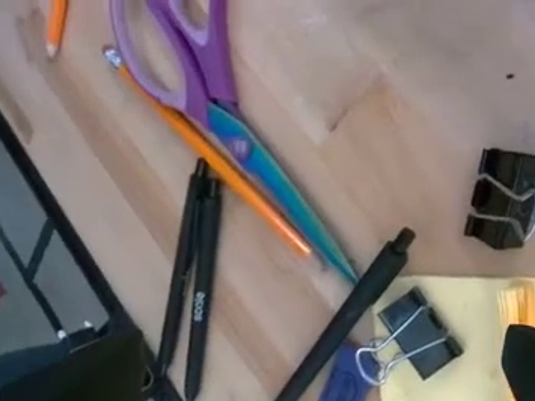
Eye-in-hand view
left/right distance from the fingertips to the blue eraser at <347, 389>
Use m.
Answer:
right: 0.016 meters
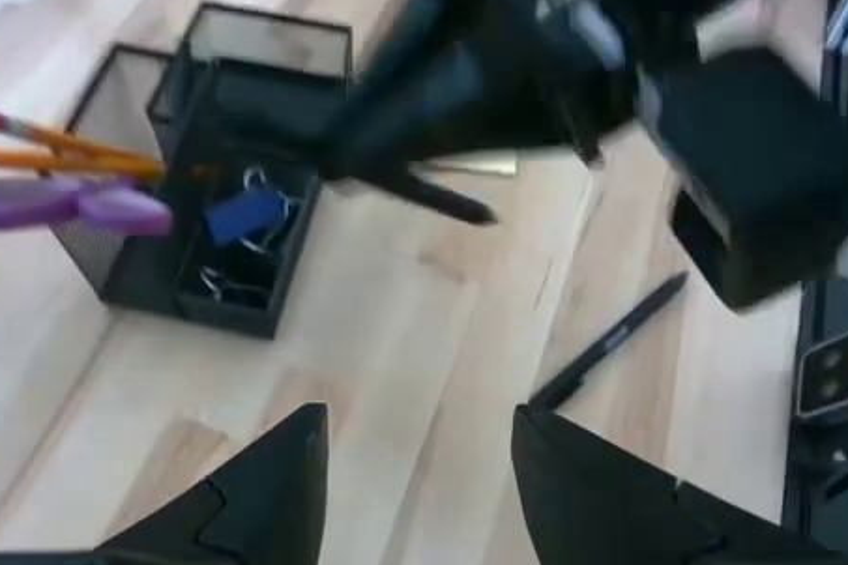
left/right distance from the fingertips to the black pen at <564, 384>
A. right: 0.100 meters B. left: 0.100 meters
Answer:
A
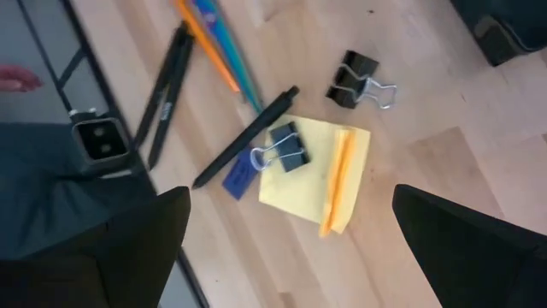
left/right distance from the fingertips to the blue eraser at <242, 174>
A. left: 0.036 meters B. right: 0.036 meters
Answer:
A
